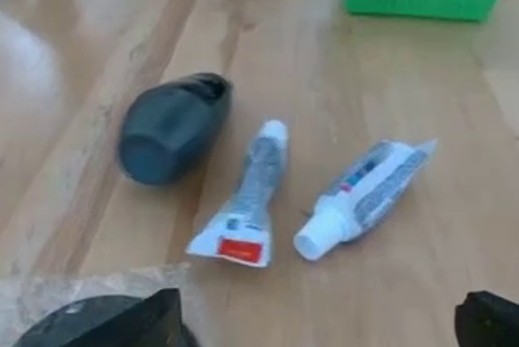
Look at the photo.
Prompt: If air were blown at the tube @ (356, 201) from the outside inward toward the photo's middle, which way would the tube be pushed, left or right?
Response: left

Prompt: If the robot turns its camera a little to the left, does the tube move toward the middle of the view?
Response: no

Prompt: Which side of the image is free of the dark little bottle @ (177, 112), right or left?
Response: right

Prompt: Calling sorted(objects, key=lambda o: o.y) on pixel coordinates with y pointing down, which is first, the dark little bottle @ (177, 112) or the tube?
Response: the dark little bottle

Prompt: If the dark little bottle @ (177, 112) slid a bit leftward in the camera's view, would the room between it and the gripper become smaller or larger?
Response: larger

